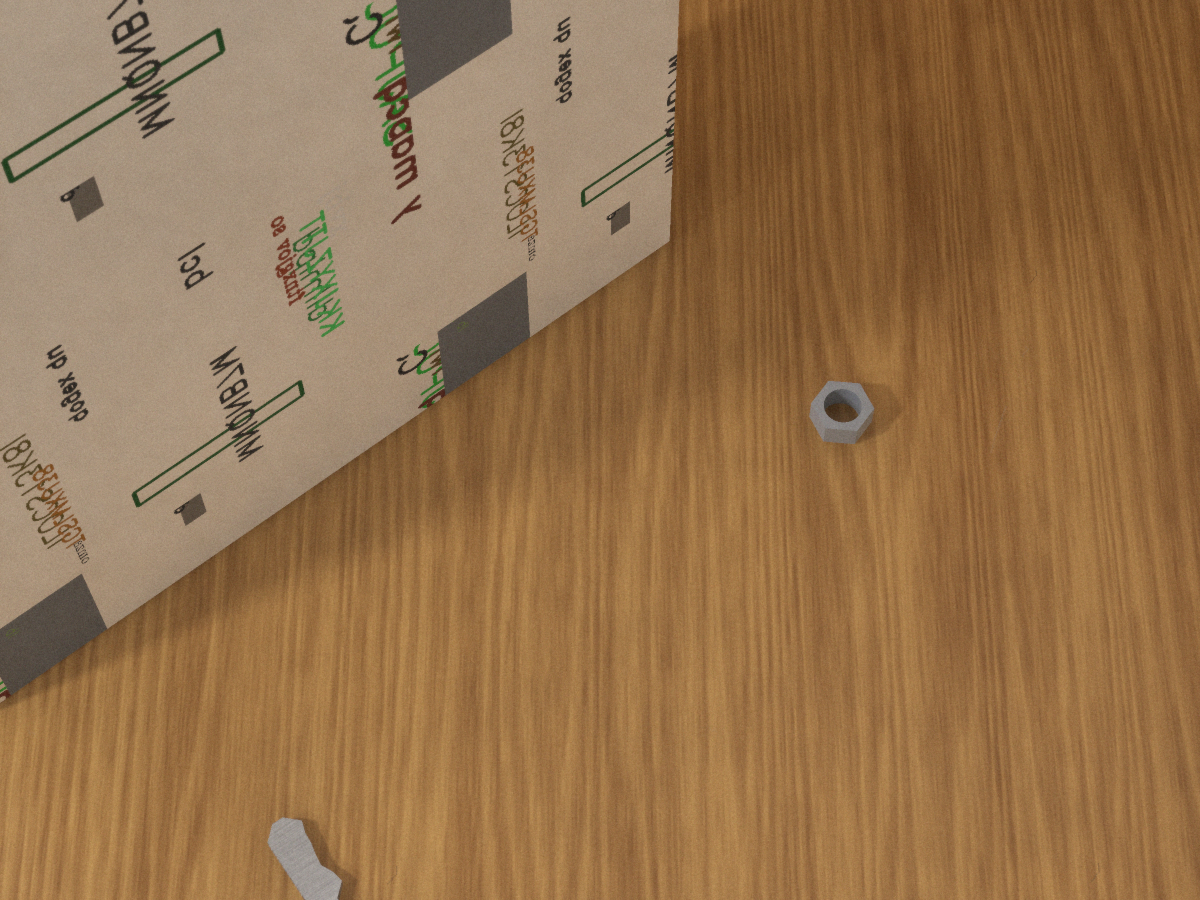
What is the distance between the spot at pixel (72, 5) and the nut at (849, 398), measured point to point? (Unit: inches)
9.5 inches
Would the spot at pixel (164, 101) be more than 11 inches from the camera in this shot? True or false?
True
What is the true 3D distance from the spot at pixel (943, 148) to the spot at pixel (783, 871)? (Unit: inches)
7.7 inches
